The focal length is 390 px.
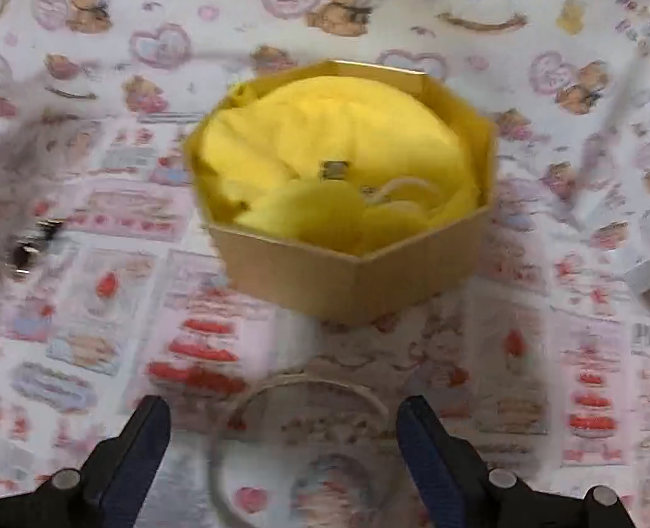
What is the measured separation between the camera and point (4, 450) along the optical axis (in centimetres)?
10.4

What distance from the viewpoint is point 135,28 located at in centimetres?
15.9

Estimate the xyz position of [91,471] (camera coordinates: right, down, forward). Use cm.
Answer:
(-5.0, 4.5, 6.3)

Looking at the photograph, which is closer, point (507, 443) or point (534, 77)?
point (507, 443)

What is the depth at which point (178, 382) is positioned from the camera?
0.424 feet

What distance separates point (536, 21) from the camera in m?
0.129

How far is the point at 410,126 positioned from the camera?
0.163 metres

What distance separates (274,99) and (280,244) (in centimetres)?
9.7

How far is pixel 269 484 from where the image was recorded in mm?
111

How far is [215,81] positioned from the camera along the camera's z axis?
19.4 centimetres

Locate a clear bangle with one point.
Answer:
[307, 465]

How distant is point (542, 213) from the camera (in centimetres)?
19.0

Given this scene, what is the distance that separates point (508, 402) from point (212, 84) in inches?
8.47

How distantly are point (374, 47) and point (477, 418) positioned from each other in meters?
0.172

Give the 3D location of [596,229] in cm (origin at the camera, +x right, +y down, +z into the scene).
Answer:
(16.1, -2.4, 18.8)

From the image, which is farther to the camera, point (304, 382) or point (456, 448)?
point (304, 382)

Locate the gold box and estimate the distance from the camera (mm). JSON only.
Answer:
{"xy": [350, 283], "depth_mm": 115}

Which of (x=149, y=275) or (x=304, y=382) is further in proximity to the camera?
(x=149, y=275)

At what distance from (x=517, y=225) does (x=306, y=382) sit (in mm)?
135
